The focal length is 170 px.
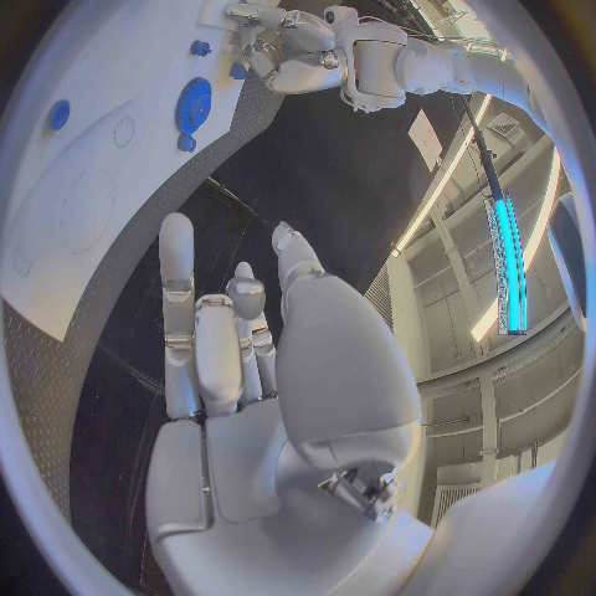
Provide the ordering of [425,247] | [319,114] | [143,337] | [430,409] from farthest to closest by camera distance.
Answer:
1. [425,247]
2. [430,409]
3. [319,114]
4. [143,337]

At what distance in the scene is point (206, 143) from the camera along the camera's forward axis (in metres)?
0.23

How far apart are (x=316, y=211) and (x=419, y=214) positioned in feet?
6.15

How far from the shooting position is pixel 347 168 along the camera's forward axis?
82.3 centimetres

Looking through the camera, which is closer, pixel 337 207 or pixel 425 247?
pixel 337 207

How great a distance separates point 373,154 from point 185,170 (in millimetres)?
1003

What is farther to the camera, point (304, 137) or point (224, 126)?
point (304, 137)

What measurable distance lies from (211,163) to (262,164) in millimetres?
603

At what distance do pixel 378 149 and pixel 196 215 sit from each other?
1.04m

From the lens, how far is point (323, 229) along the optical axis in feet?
3.24

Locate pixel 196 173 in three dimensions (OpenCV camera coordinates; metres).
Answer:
(-0.184, -0.191, 0.256)

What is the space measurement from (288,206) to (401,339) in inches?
65.30

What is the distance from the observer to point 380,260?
43.82 inches

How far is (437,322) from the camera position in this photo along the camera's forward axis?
210.2 cm

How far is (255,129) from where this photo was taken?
42.8 cm

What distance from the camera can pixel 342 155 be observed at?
790mm

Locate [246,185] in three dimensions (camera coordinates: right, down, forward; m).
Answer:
(-0.255, -0.495, 0.826)

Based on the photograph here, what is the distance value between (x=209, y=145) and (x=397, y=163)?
3.560 ft

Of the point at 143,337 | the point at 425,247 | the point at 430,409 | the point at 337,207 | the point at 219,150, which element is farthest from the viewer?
the point at 425,247

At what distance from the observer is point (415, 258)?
269.1 cm

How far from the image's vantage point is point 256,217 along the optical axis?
0.86 metres

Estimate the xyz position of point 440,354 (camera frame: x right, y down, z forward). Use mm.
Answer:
(2141, 664, 1819)

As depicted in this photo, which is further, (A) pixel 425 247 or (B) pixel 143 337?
(A) pixel 425 247
